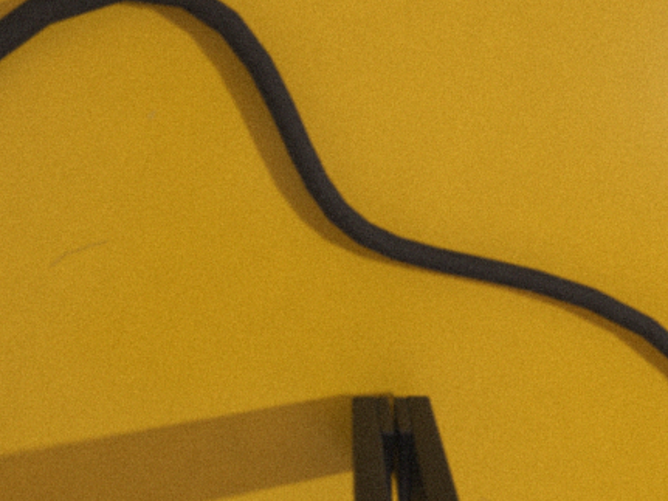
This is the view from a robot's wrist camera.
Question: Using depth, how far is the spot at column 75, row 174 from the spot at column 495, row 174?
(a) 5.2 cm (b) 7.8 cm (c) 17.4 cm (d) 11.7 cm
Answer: (b)

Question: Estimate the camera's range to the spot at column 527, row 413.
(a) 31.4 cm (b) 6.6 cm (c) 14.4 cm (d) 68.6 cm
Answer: (c)

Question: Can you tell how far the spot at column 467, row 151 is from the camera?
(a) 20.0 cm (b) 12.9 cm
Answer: (b)

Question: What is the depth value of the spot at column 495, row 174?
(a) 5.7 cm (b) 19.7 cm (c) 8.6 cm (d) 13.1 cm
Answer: (d)

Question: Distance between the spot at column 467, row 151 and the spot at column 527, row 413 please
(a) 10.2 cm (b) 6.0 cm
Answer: (b)

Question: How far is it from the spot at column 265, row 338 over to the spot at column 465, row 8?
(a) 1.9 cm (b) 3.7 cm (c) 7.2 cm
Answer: (c)

